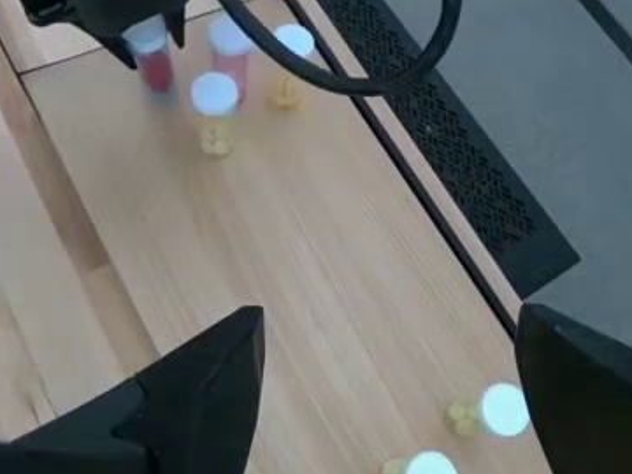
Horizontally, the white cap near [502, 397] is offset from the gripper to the right.
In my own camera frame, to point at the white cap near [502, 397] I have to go down.
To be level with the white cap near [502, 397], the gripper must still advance 164mm.
